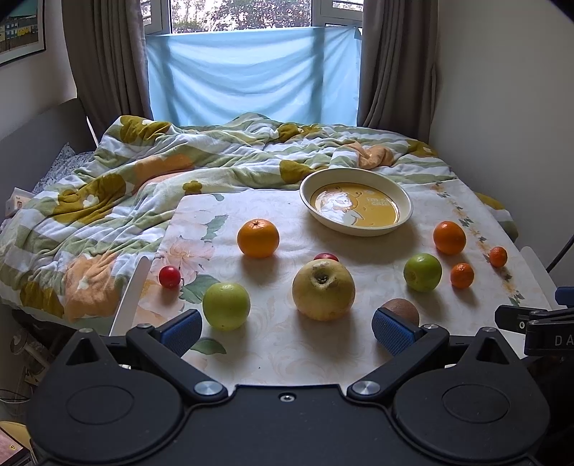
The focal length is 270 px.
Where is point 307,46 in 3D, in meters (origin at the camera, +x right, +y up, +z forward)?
(0.114, 1.194, 1.227)

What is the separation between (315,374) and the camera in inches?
10.08

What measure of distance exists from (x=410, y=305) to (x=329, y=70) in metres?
1.569

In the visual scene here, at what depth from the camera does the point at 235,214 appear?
1.494 feet

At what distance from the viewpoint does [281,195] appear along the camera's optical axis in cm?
49.8

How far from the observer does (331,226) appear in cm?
40.0

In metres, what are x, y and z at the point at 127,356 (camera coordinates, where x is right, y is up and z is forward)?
(-0.060, -0.040, 0.082)

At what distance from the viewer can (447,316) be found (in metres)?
0.300

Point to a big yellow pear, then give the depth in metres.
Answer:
[323, 290], 0.273 metres

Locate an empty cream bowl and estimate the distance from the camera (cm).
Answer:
(356, 201), 47.5 cm

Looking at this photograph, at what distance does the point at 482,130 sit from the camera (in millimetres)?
875

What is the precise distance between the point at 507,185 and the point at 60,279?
1.626m

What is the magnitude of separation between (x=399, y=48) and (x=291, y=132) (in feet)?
2.681

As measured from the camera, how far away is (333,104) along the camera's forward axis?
58.78 inches

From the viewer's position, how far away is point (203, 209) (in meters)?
0.467

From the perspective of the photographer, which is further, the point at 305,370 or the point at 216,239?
the point at 216,239

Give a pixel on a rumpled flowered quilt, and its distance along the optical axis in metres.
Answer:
(151,179), 0.878 metres

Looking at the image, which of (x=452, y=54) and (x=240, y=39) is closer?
(x=452, y=54)

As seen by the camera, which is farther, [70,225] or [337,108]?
[337,108]

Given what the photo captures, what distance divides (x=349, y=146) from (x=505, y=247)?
30.84 inches
